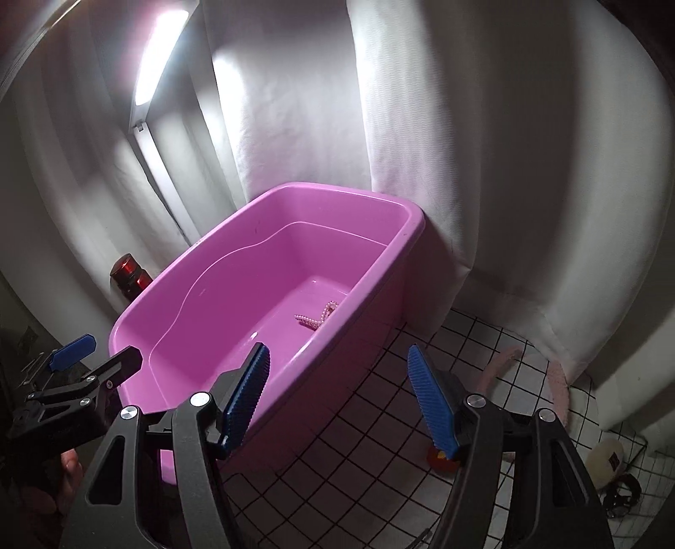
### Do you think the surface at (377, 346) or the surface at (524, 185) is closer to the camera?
surface at (524, 185)

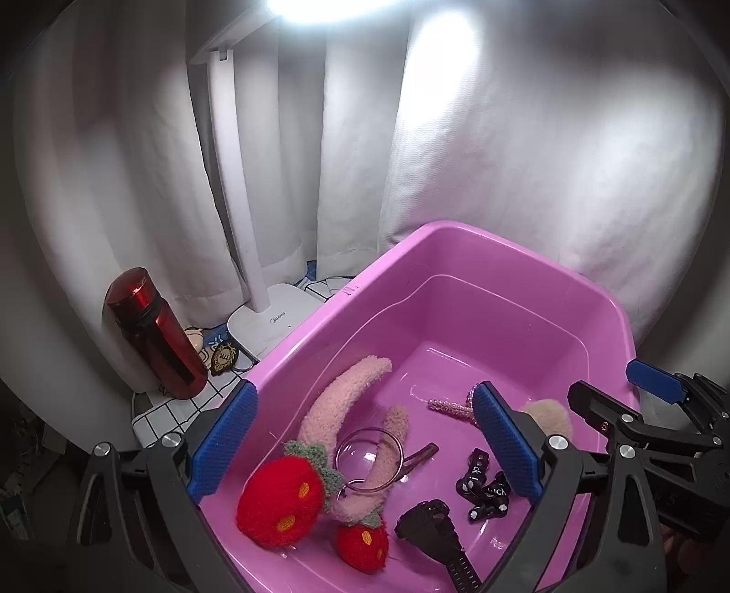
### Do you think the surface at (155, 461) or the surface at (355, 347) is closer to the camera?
surface at (155, 461)

